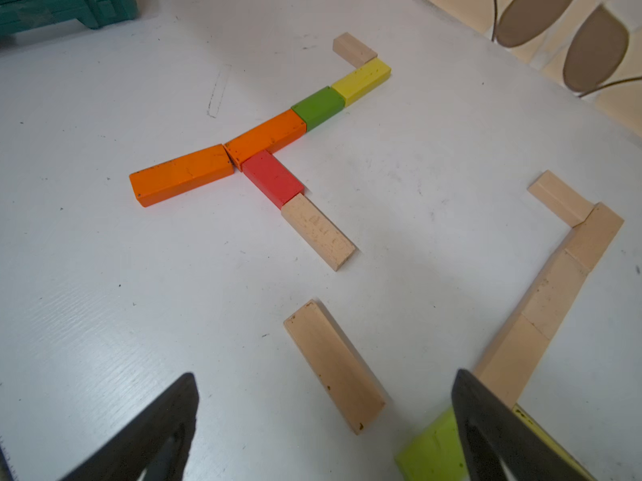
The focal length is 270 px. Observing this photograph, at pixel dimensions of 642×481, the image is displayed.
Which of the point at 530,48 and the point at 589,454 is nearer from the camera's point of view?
the point at 589,454

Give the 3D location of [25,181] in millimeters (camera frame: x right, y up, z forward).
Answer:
(-280, 52, 250)

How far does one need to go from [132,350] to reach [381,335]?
0.198 metres

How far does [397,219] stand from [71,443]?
304mm

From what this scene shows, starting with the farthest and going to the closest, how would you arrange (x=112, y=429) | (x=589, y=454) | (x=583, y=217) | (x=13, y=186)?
(x=583, y=217)
(x=13, y=186)
(x=589, y=454)
(x=112, y=429)

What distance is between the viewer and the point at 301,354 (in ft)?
0.716

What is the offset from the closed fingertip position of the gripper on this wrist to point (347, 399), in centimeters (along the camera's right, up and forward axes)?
(2.0, -5.8, 10.1)

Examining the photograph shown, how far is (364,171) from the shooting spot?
306 millimetres

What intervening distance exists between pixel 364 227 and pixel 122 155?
260mm

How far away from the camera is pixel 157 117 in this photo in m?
0.302

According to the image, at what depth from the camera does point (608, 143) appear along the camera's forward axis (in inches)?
15.19

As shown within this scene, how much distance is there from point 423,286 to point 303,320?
0.119 meters

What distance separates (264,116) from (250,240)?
0.510ft

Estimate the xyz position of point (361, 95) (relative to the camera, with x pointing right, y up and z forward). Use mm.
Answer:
(53, 177, 350)

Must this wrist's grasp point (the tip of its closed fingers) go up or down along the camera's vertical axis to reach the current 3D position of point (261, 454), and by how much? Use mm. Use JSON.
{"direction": "down", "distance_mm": 90}

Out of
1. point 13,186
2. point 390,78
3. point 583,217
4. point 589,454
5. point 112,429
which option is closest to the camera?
point 112,429

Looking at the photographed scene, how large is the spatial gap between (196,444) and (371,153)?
0.301 meters

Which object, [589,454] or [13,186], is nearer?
[589,454]

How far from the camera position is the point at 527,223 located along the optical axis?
11.90 inches

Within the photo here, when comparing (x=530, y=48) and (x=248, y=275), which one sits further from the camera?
(x=530, y=48)

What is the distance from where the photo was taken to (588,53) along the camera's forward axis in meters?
0.384

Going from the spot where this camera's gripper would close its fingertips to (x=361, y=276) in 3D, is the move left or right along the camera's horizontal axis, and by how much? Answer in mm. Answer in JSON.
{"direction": "right", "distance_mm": 38}

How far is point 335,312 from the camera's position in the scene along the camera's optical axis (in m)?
0.235

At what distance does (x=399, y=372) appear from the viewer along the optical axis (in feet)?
0.728

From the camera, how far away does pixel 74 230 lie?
9.32 inches

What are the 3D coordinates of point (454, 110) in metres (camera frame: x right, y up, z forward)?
(0.184, 0.168, 0.372)

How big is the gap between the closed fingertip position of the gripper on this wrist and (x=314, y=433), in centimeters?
13.1
